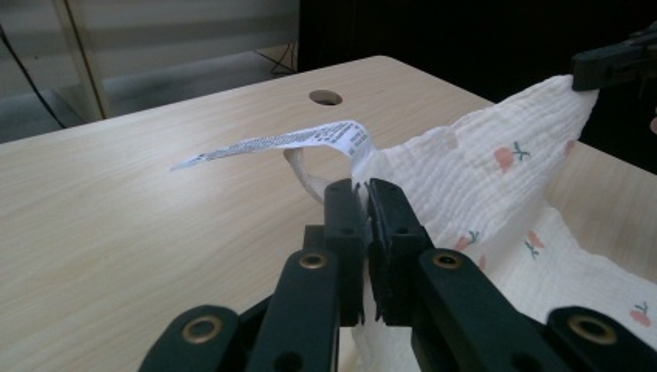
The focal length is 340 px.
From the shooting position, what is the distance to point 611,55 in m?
0.229

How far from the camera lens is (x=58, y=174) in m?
0.300

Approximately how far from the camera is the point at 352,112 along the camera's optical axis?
0.469 metres

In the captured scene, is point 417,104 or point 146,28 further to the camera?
point 146,28

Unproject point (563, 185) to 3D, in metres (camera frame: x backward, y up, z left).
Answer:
(-0.402, 0.001, -0.282)

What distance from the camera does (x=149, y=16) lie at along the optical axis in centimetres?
126.6

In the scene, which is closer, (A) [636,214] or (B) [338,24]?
(A) [636,214]

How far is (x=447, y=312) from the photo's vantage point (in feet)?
0.187

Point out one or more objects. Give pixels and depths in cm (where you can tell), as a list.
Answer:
- white care label (295, 141)
- cloth (496, 168): 21.3 cm

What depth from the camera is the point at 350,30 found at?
127.4 cm

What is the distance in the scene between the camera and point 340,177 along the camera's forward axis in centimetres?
35.4

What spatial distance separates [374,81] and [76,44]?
113.1 cm

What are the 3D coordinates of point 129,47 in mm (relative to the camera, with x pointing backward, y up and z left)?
(-1272, 530, 760)

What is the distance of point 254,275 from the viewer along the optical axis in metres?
0.250

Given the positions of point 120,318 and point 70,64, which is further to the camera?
point 70,64

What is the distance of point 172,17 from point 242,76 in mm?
655

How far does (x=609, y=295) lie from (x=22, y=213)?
0.481m

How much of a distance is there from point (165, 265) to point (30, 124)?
4.961ft
